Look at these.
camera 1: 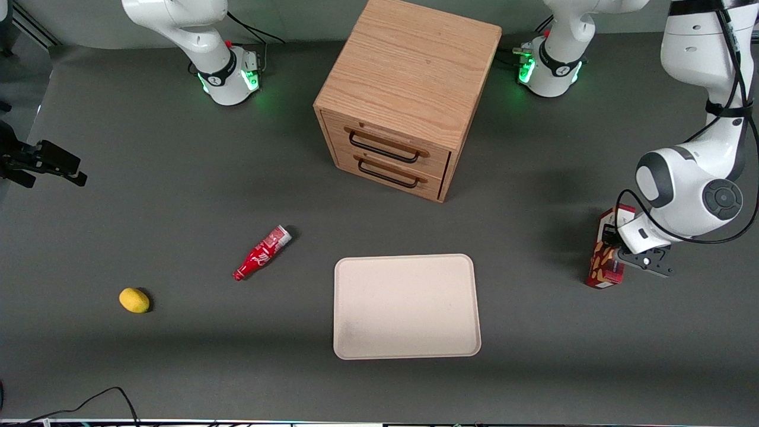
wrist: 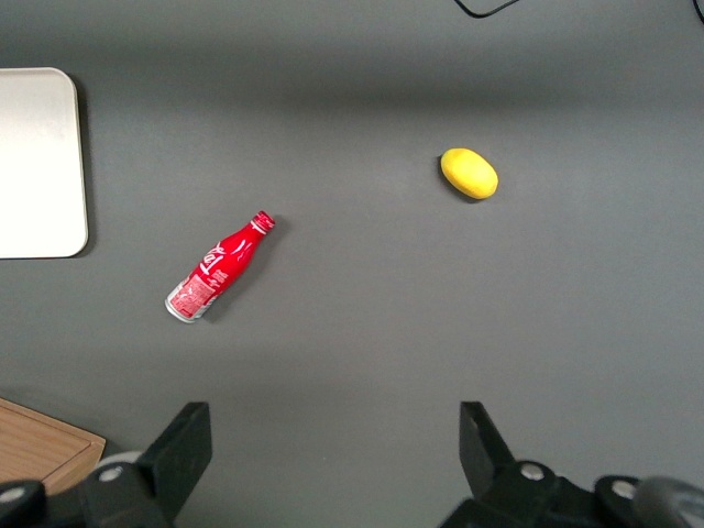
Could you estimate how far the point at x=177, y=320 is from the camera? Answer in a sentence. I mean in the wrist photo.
The distance between the lens and the point at x=177, y=320 is 59.9 cm.
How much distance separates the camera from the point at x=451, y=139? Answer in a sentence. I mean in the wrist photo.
The point at x=451, y=139 lies at roughly 57.6 cm from the camera.
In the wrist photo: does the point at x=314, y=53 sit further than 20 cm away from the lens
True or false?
True.
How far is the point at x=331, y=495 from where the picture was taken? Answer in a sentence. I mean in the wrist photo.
The range from the camera to the point at x=331, y=495 is 63.6 cm.
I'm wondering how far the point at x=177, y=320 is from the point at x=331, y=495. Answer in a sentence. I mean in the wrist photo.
The actual distance between the point at x=331, y=495 and the point at x=177, y=320 is close to 33.4 cm.
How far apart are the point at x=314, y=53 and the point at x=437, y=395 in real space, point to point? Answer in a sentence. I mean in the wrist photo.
The straight-line distance between the point at x=314, y=53 and the point at x=437, y=395 is 49.0 cm.
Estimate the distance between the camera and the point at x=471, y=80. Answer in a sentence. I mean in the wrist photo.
The range from the camera to the point at x=471, y=80 is 56.8 cm.
